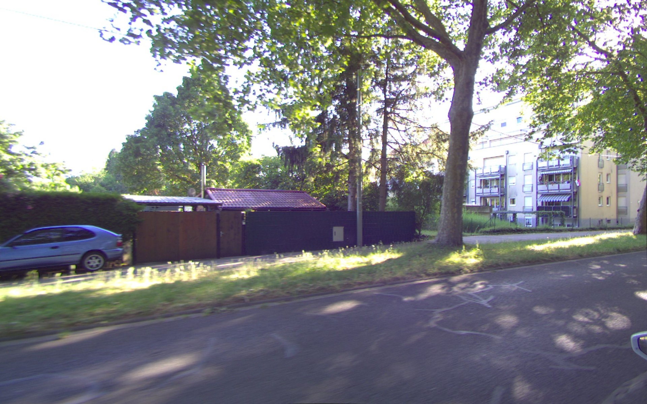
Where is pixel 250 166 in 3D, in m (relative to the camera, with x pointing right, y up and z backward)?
(-5.59, 2.72, -24.53)

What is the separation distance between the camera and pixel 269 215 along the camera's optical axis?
14.4 meters

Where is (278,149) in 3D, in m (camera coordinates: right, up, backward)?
(-2.57, 2.81, -17.86)

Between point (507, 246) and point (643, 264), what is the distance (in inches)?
133

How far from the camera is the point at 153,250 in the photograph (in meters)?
12.2

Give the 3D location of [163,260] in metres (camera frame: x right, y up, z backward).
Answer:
(-5.68, -1.89, -11.58)

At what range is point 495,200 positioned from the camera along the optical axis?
4729cm

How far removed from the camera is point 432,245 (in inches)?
415

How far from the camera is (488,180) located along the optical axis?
48.8 metres

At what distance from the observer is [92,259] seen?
9.78m

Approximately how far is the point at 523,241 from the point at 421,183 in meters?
5.78

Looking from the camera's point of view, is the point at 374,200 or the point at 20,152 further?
the point at 374,200

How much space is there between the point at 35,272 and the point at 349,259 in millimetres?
9411

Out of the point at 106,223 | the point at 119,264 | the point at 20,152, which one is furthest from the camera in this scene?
the point at 20,152

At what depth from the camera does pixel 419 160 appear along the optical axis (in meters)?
19.7

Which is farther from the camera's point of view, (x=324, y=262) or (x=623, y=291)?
(x=324, y=262)

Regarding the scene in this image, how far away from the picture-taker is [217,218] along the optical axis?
1338cm

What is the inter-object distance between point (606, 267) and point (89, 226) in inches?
558

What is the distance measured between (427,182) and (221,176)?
71.1ft

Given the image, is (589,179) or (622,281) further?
(589,179)

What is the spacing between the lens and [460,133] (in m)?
10.3

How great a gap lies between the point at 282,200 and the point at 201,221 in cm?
572

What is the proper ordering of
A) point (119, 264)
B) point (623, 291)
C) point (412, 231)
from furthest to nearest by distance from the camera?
1. point (412, 231)
2. point (119, 264)
3. point (623, 291)
